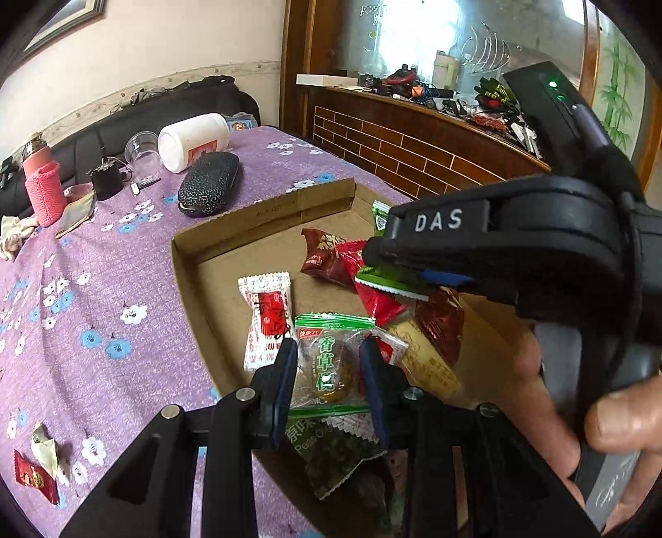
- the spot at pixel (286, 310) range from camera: 6.7 inches
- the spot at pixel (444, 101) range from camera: 25.5 inches
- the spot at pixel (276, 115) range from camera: 58.0 inches
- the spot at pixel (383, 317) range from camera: 6.7 inches
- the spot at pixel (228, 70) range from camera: 42.9 inches
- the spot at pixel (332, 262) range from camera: 7.4 inches
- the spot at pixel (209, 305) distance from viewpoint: 7.2 inches
